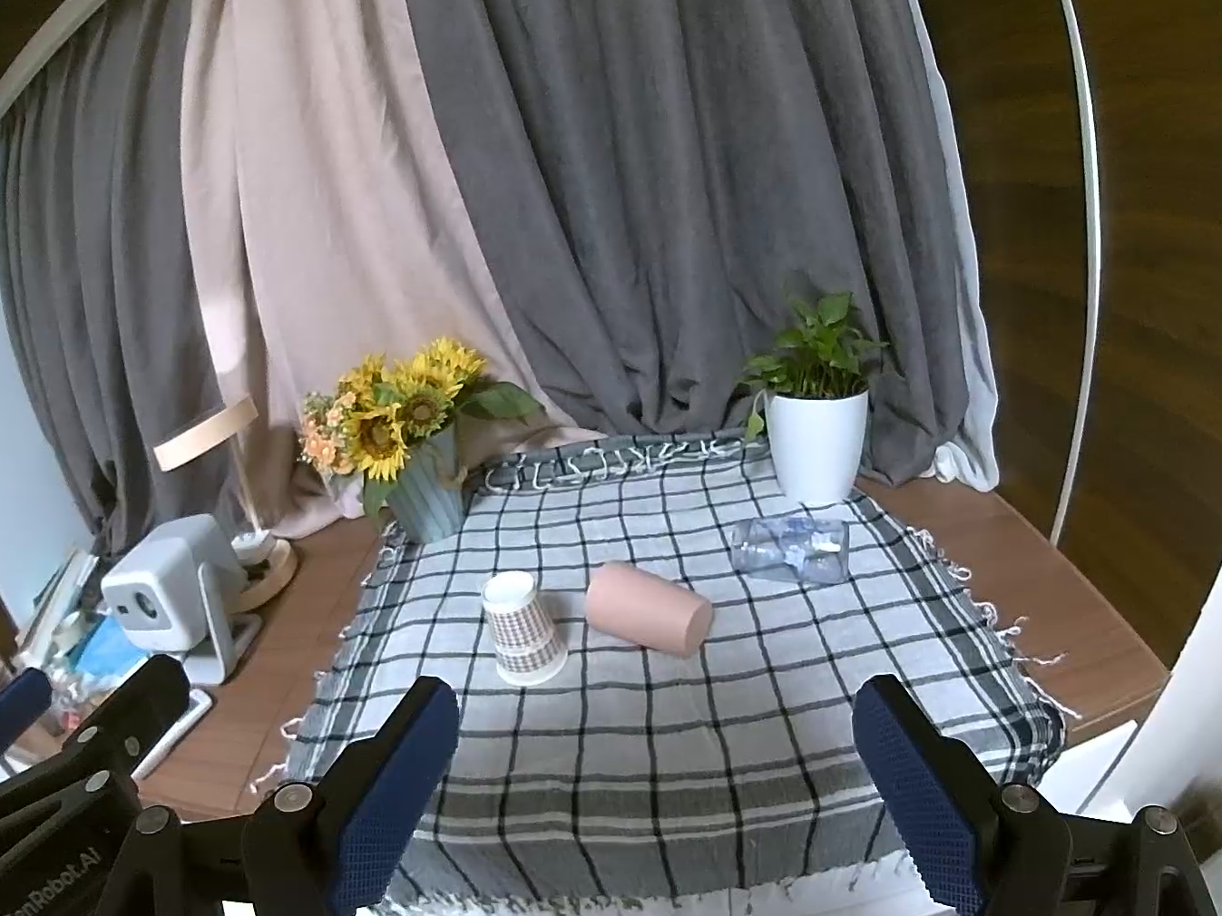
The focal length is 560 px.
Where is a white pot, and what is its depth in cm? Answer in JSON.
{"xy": [816, 436], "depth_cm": 66.5}
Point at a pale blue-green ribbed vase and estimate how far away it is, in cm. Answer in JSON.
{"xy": [427, 501], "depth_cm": 73.3}
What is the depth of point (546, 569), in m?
0.674
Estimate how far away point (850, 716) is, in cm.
42.7
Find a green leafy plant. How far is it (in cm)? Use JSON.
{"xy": [816, 358], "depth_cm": 64.0}
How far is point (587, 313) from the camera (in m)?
0.740
